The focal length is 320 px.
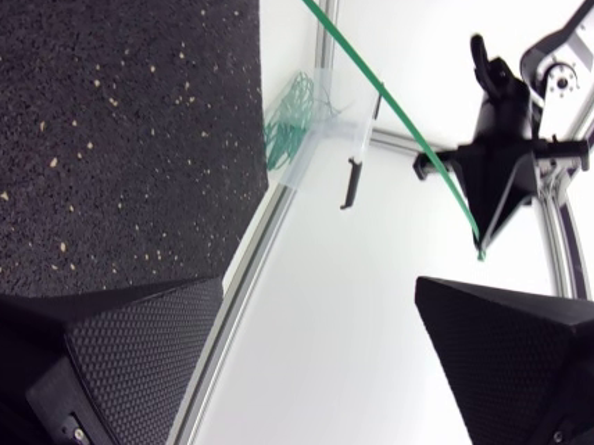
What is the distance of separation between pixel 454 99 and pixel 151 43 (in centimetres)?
75.8

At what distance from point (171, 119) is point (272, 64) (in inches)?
10.99

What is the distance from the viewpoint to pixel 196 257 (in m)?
0.392

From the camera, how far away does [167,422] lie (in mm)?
69

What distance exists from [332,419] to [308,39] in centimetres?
76.7

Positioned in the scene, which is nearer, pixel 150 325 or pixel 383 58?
pixel 150 325

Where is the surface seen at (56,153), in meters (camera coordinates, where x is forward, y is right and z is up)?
(0.151, -0.152, 0.039)

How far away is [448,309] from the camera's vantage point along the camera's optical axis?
0.077 metres

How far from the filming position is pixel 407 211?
75.0cm

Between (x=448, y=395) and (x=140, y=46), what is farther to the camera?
(x=448, y=395)

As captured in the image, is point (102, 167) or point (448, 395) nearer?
point (102, 167)

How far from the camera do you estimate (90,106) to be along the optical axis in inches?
6.58

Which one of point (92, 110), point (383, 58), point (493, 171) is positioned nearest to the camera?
point (92, 110)

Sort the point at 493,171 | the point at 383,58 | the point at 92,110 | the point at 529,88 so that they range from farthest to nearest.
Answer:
the point at 383,58 → the point at 529,88 → the point at 493,171 → the point at 92,110

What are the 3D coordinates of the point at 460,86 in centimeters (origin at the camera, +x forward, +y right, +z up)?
(67.5, 41.4, 34.6)

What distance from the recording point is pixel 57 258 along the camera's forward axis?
0.172 metres

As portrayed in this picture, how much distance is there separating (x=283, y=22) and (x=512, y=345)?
548mm

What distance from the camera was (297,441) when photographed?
0.456 metres

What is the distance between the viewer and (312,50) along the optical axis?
67.5 cm

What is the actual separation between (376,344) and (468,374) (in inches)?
21.55

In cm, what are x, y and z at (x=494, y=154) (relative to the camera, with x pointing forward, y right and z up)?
(19.7, 14.6, 4.9)

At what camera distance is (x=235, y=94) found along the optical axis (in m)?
0.367

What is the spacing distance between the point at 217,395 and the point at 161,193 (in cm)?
40.7
